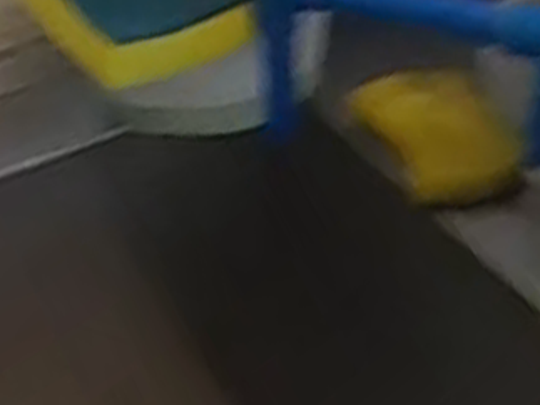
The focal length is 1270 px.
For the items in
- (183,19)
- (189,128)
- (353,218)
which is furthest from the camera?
(353,218)

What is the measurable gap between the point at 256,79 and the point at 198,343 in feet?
0.90

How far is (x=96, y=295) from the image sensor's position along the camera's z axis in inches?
33.98

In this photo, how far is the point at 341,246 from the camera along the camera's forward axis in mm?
908

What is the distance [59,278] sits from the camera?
83.5cm

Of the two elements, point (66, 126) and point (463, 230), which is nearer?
point (463, 230)

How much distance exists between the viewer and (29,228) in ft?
2.58

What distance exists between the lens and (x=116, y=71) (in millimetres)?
670

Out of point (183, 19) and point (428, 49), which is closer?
point (183, 19)

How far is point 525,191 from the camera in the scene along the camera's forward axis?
0.71m

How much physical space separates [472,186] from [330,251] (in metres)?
0.23

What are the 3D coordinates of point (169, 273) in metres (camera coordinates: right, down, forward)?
(-0.069, 0.049, 0.878)

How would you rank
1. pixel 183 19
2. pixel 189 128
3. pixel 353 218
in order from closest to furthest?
pixel 183 19 → pixel 189 128 → pixel 353 218

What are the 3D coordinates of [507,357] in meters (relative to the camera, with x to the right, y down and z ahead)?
(0.180, 0.118, 0.986)

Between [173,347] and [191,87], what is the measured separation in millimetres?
280

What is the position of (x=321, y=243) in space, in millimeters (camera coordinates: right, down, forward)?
(36, 29, 901)

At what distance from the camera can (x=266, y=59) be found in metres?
0.72

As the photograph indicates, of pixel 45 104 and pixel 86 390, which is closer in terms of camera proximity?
pixel 45 104

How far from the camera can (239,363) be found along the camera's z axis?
3.128ft

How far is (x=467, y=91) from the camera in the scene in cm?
76.6

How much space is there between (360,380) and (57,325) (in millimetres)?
254

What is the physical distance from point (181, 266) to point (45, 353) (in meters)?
0.11

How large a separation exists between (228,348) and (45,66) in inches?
10.37
